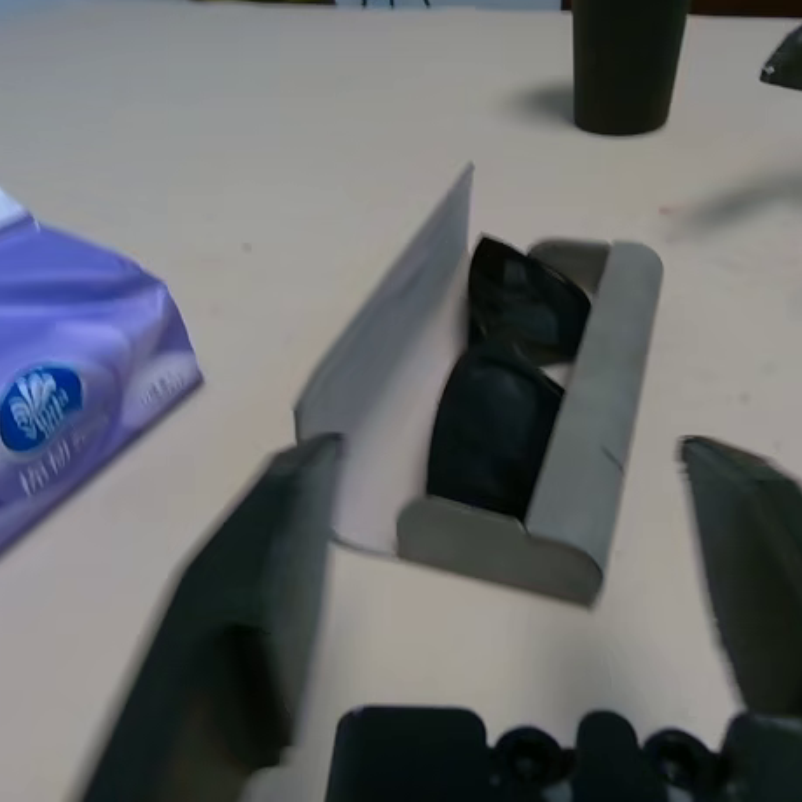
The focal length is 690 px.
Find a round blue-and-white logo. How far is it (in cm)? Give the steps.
Pixel: (41, 399)
Endpoints: (2, 439), (71, 370)
Size in pixels = √((71 − 2)² + (439 − 370)²) = 98 px
Real size ≈ 2.6 cm
Depth = focal length × real size ÷ size in pixels = 690 × 2.6 ÷ 98 = 18.3 cm
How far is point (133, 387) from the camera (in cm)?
22.5
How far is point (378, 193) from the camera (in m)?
0.379
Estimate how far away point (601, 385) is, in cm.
20.6
